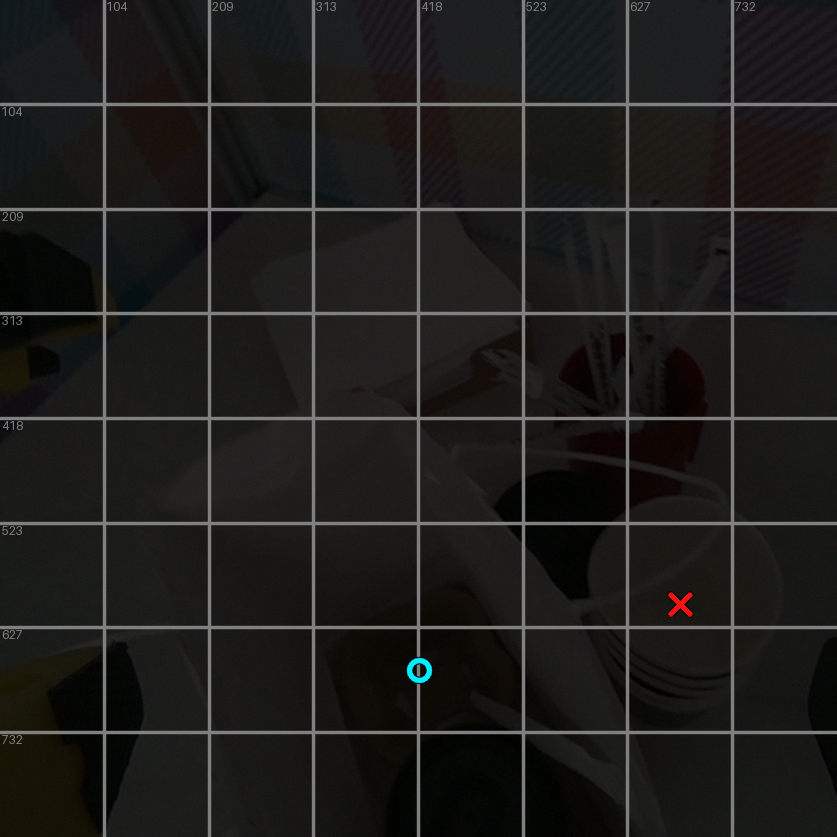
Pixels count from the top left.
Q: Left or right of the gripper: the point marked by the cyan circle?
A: Left.
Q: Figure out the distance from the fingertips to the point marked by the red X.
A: 35.7 centimetres.
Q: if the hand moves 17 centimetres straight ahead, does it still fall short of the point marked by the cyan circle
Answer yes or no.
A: Yes.
